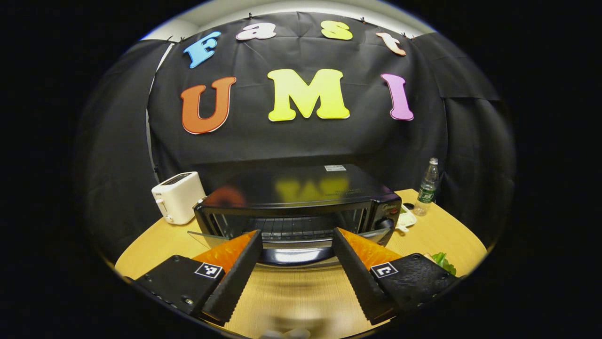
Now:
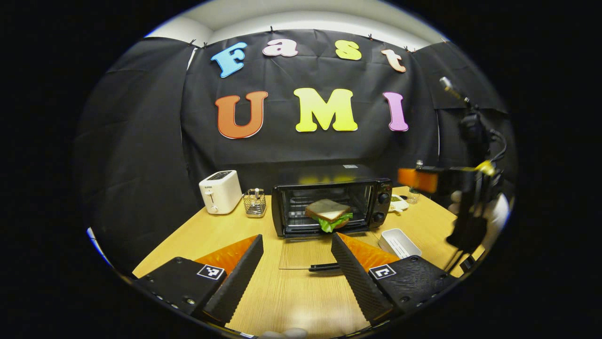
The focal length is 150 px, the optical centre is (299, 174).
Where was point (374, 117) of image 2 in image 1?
[371, 102]
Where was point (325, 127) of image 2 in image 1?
[307, 114]
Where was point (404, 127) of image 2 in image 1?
[409, 115]
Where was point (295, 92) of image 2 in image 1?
[269, 75]
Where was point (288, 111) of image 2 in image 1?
[259, 97]
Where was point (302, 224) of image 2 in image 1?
hidden
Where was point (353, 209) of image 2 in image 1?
hidden
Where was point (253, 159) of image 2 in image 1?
[219, 157]
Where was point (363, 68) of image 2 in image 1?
[355, 48]
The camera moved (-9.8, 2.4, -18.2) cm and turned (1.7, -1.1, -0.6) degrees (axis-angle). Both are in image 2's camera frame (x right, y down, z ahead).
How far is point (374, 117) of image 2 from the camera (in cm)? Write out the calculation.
Match in image 1: (371, 102)
Lens distortion: too large to triangulate
Estimated depth ≈ 74.6 cm
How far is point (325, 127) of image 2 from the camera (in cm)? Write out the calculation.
Match in image 1: (307, 114)
Lens distortion: too large to triangulate
Estimated depth ≈ 78.4 cm
